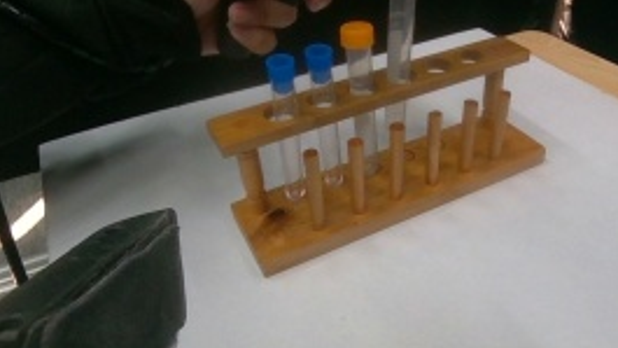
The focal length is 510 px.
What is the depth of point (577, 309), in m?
0.299
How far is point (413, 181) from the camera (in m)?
0.376
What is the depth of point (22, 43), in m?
0.326
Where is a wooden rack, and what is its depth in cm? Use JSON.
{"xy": [437, 166], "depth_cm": 36.5}
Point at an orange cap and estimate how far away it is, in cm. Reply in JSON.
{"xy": [355, 31], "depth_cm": 31.5}
